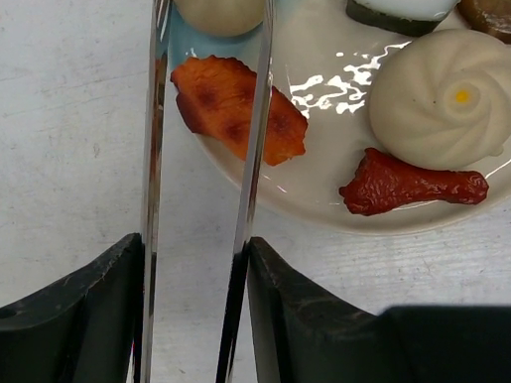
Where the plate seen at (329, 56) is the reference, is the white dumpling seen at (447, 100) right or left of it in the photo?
right
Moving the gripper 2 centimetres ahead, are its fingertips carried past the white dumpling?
no
